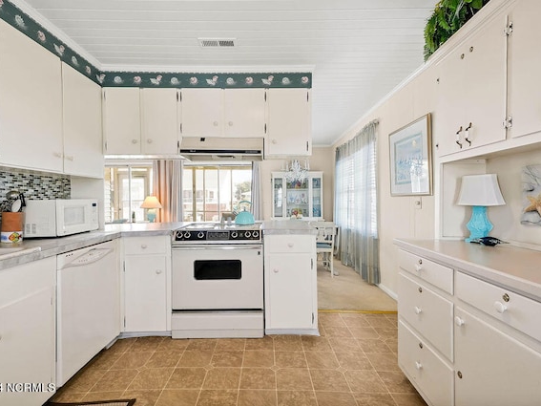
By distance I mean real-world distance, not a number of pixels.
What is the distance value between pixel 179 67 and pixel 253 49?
2.67 feet

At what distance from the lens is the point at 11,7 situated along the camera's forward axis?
1728mm

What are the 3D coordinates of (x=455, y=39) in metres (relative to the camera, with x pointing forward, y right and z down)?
(1.64, 1.16, -1.02)

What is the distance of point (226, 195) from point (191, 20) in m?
4.54

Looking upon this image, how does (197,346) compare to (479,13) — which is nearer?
(479,13)

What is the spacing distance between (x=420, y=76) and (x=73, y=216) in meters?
3.51

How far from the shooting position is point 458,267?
1.26m

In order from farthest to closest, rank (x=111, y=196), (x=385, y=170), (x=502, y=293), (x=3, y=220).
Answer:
(x=111, y=196) → (x=385, y=170) → (x=3, y=220) → (x=502, y=293)

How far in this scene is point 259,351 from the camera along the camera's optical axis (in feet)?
7.27

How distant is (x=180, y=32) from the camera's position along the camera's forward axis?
6.94 feet

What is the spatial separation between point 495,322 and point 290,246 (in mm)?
1541

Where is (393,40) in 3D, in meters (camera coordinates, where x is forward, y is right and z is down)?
(2.21, 1.03, -1.36)

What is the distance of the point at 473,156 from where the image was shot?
1.55 m

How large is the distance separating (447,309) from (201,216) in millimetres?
5642

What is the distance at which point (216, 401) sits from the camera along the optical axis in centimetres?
167

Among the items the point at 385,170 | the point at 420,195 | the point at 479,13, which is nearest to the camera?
the point at 479,13

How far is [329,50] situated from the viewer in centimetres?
236

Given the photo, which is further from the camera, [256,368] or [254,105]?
[254,105]

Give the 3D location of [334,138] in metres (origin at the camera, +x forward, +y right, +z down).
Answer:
(5.73, 1.39, -1.41)

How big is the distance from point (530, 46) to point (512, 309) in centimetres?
115

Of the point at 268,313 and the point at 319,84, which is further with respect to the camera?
the point at 319,84

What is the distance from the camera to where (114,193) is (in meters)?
6.25

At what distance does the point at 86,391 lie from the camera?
176 centimetres
